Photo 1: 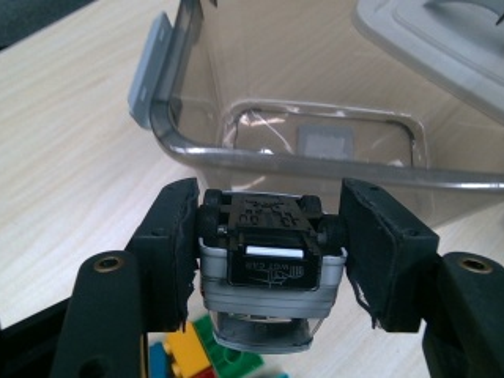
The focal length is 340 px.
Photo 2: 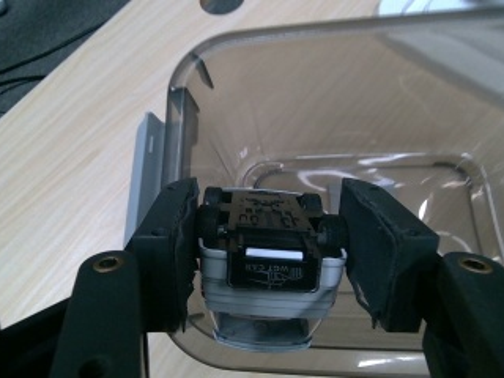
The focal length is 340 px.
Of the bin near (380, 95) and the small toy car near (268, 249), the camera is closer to the small toy car.
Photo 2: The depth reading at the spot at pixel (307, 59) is 0.328 m.
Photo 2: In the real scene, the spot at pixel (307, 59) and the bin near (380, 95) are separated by 0.076 m, point to point.
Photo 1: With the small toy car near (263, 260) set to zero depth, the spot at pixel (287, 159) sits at 0.084 m.
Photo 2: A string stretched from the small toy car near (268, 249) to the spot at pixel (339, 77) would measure 0.269 m.
